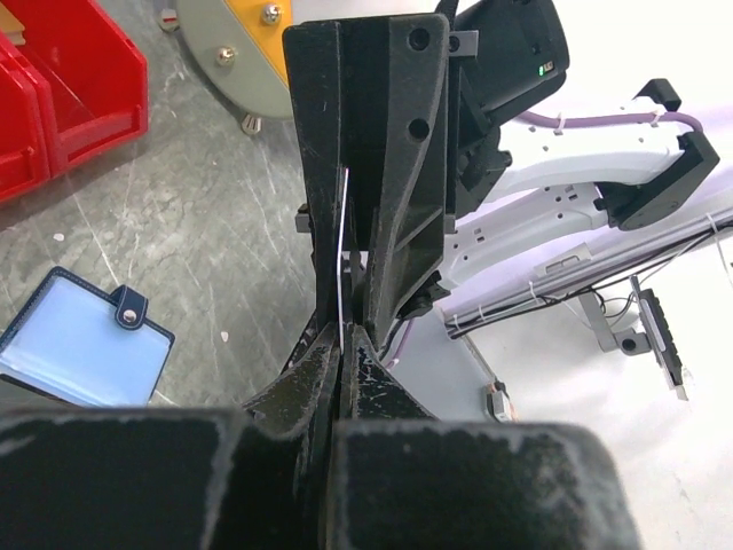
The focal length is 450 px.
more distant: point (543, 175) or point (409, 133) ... point (543, 175)
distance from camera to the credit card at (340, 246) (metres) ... 0.157
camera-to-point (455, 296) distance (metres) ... 0.933
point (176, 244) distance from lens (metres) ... 0.427
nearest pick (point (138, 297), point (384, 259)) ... point (384, 259)
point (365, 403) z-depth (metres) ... 0.081
